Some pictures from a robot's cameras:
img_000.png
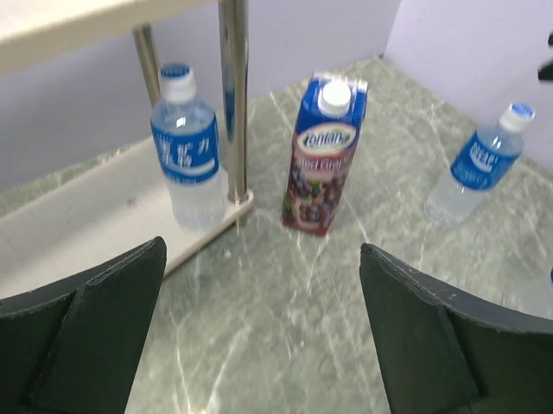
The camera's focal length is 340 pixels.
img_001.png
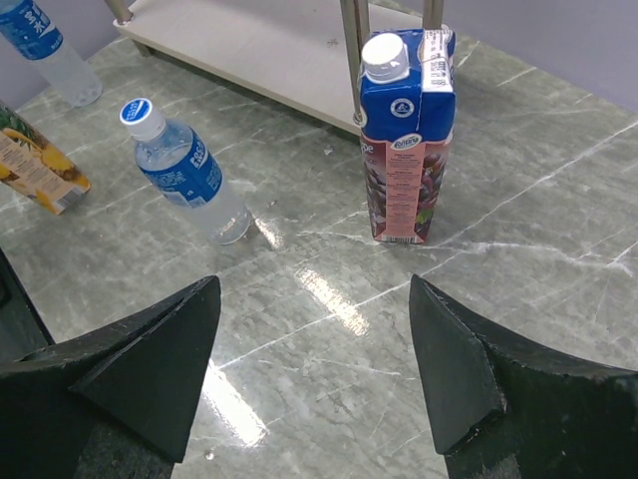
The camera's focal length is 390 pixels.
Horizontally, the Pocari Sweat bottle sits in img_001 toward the left.
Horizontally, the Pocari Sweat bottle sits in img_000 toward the right.
